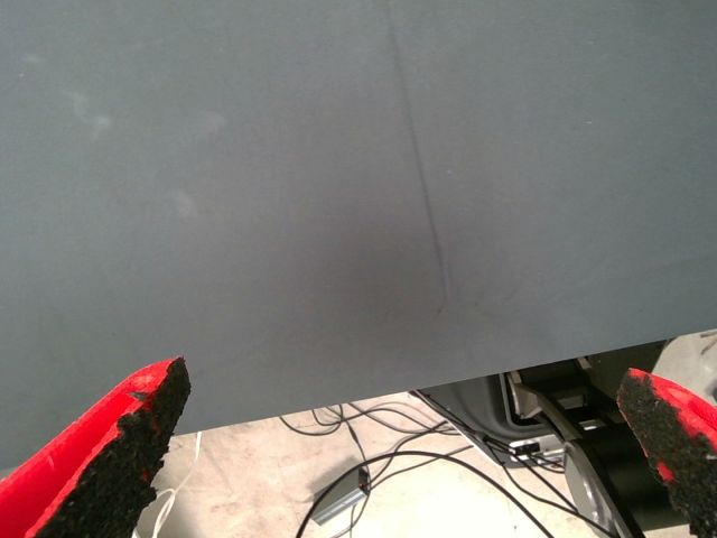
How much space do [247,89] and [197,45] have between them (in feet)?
0.13

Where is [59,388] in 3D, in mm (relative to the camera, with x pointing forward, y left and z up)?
(370, 262, -97)

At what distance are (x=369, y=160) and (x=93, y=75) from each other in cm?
19.3

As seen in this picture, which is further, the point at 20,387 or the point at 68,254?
the point at 20,387

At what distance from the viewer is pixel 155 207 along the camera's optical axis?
1.049ft

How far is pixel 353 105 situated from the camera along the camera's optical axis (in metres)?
0.30

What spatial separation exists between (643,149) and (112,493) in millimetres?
357

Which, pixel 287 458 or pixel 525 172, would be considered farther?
pixel 287 458

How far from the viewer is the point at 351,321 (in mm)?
349

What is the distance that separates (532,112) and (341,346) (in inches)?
8.83

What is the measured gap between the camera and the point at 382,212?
320 millimetres

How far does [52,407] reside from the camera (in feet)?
1.23

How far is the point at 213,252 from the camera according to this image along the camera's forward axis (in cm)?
33.1

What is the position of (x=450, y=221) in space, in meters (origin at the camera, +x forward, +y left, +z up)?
(0.322, -0.063, 0.039)

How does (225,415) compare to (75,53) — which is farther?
(225,415)

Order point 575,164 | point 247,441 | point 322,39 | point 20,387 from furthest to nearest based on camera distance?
point 247,441 → point 20,387 → point 575,164 → point 322,39

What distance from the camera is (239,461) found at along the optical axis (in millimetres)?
1555

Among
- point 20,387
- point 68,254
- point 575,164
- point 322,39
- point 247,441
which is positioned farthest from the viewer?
point 247,441

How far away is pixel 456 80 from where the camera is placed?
29.0 centimetres

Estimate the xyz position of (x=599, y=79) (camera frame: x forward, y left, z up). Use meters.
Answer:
(0.291, -0.157, 0.131)

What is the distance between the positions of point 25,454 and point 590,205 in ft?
1.72

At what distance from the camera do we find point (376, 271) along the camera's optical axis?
33.6 centimetres

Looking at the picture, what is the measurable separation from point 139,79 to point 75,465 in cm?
29.5
